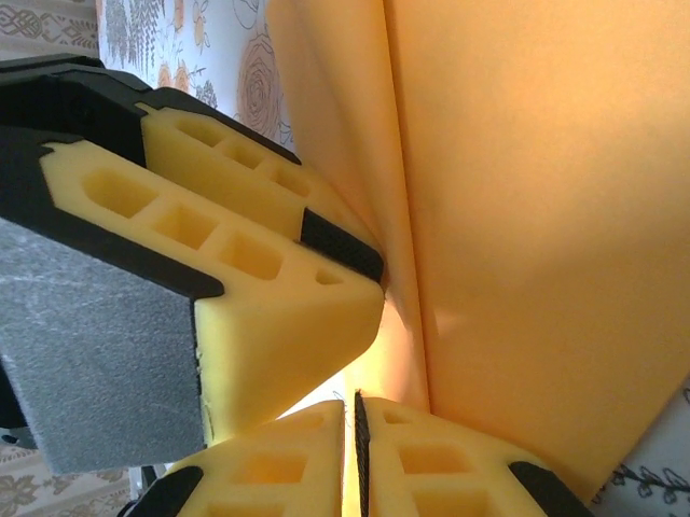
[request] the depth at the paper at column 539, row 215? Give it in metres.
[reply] 0.066 metres
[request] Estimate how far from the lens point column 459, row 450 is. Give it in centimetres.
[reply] 6.9 centimetres
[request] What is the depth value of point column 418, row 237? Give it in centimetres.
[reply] 8.8 centimetres
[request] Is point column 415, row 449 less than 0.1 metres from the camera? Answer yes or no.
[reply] Yes
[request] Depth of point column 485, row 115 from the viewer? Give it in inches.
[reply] 2.9 inches
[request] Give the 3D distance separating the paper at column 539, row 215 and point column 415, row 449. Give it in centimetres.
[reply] 4.4 centimetres
